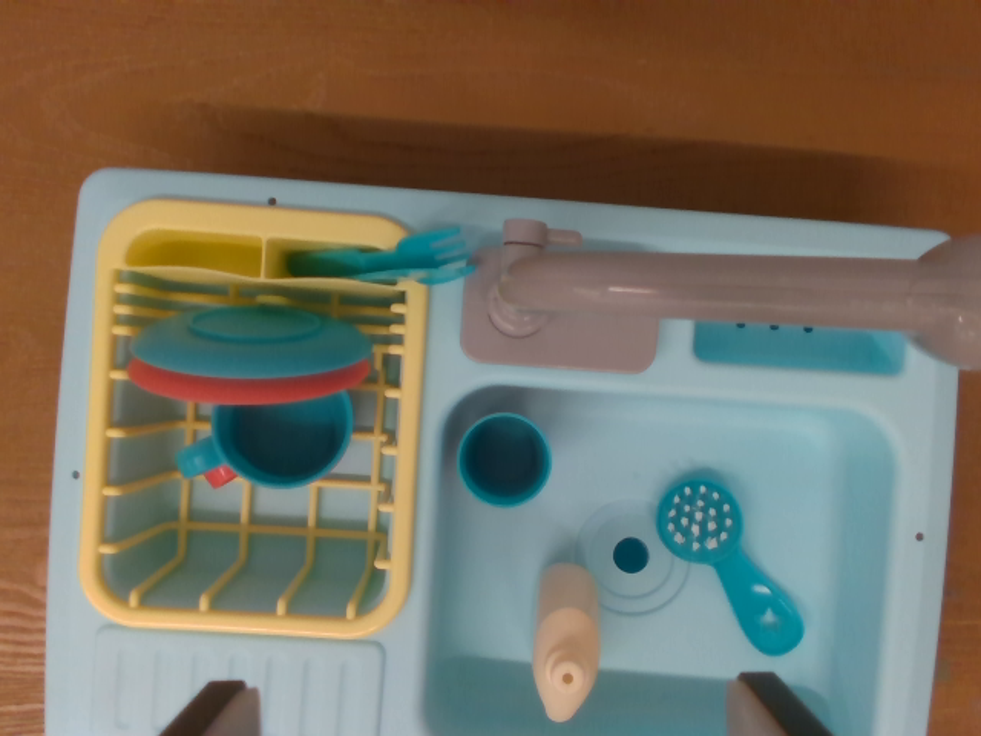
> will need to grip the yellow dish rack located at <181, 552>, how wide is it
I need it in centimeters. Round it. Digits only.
14
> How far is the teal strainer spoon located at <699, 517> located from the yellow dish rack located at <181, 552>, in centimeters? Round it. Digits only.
25
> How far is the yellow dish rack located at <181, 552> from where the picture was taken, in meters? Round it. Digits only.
0.47
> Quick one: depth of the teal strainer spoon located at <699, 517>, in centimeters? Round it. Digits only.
45
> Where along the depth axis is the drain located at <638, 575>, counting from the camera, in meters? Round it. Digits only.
0.48
